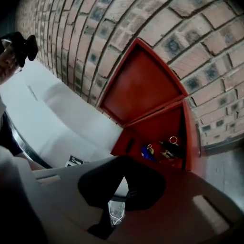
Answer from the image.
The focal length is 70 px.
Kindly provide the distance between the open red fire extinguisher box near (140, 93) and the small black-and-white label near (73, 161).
32.9cm.
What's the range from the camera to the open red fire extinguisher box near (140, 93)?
23.4cm.
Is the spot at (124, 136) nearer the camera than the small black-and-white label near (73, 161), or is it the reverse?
The small black-and-white label near (73, 161).
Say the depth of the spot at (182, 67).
13.0cm.
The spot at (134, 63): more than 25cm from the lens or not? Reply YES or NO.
NO.
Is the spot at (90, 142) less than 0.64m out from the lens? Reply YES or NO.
YES.
